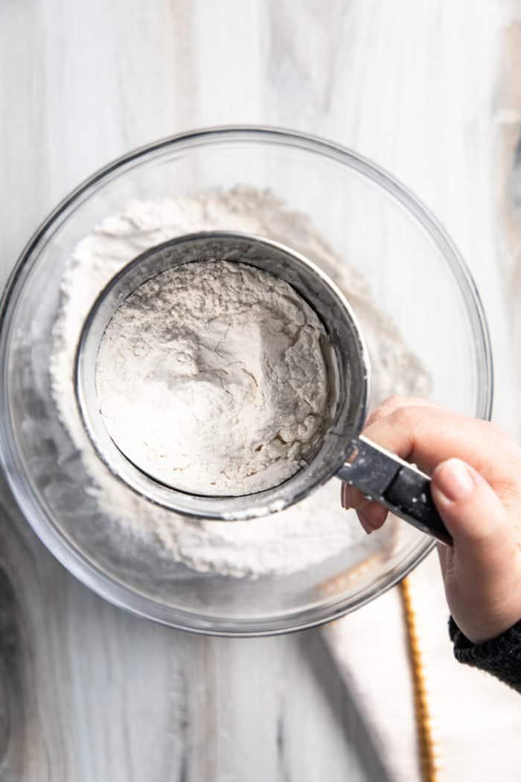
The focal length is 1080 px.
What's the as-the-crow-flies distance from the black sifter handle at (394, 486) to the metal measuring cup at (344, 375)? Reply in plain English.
Estimated: 2.1 inches.
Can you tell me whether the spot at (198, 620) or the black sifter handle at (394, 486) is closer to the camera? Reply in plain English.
The black sifter handle at (394, 486) is nearer.
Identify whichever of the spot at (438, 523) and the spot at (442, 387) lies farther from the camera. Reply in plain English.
The spot at (442, 387) is further away.
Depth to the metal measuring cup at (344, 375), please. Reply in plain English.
About 14.2 inches.
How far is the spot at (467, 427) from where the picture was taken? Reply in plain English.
Looks like 15.0 inches.
